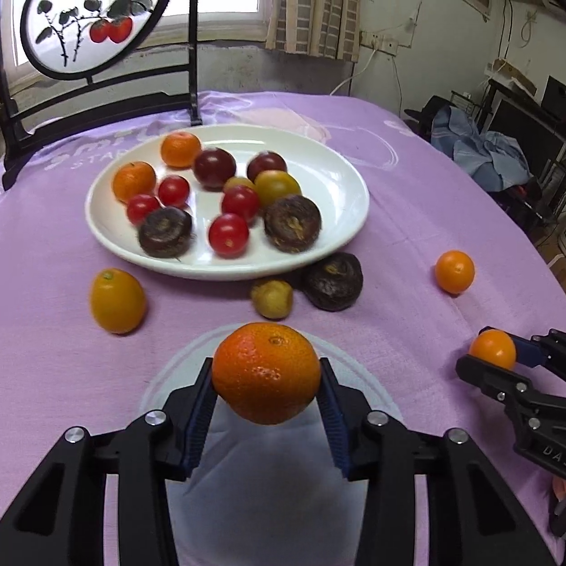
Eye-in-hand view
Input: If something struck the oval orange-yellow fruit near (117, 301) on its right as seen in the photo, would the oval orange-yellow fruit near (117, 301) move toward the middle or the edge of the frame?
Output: the edge
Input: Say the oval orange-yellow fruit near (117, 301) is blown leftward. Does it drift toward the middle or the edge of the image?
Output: the edge
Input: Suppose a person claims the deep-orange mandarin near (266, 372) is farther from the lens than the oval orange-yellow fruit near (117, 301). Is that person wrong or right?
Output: wrong
